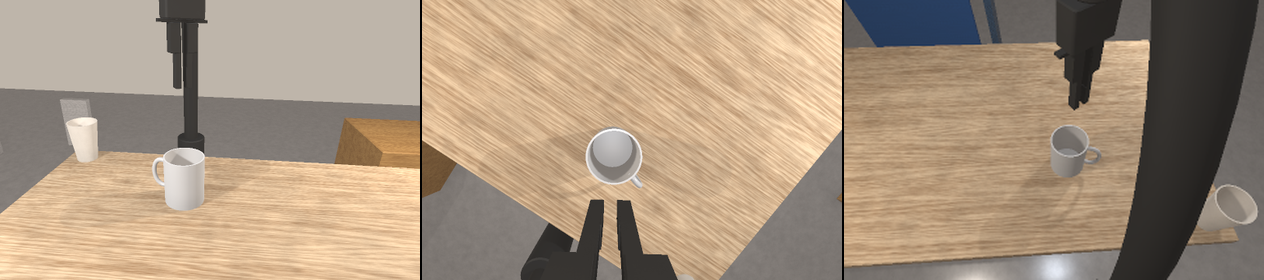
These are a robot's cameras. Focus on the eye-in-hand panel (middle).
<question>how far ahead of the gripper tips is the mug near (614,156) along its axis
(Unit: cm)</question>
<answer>24.9</answer>
